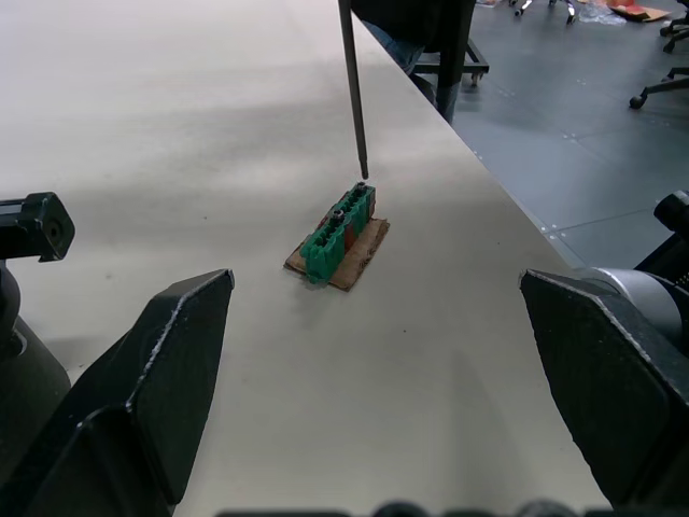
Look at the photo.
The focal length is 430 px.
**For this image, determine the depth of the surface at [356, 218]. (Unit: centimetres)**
About 16.2 centimetres.

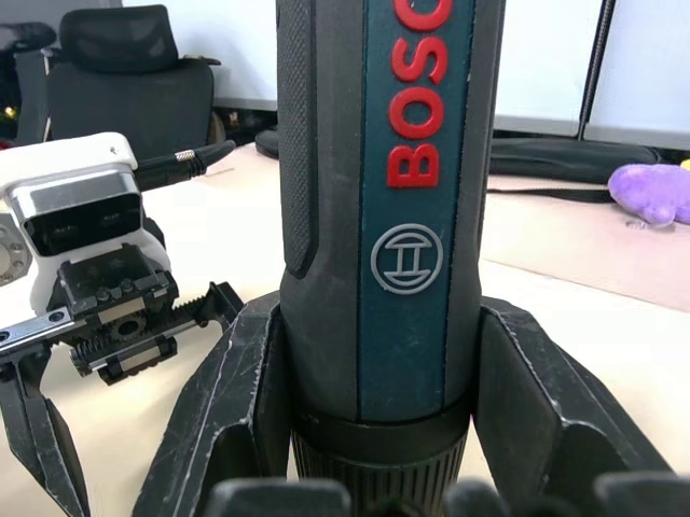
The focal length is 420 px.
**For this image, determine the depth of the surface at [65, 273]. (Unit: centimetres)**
About 17.1 centimetres.

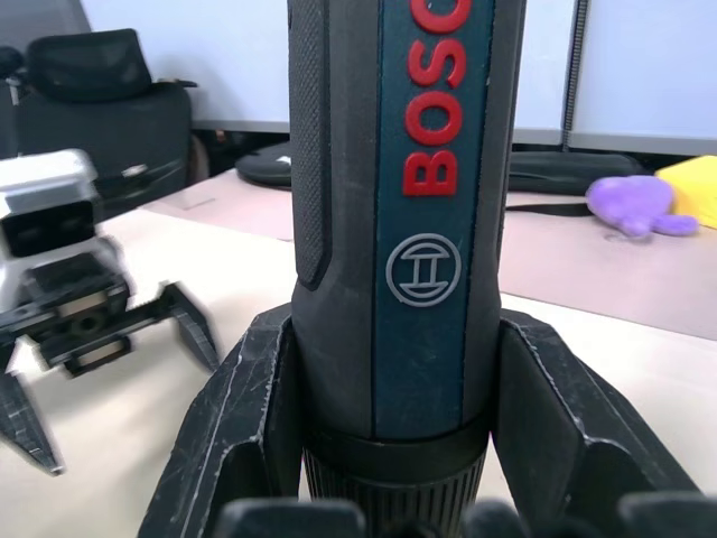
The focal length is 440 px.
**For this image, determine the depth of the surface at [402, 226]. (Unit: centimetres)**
About 6.3 centimetres.

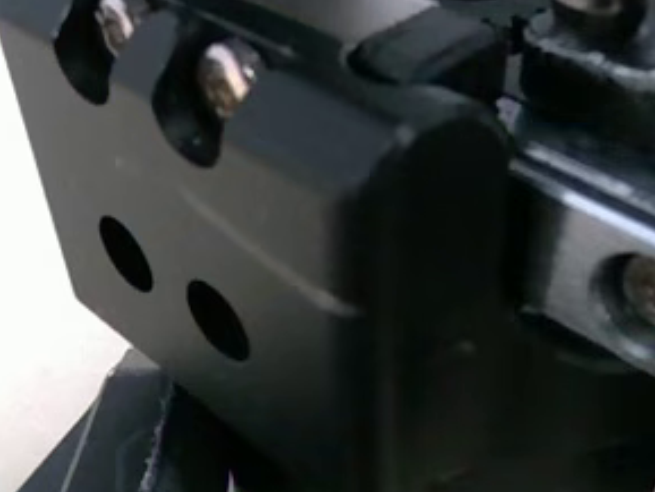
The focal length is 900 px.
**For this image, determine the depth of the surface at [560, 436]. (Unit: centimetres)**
About 6.2 centimetres.

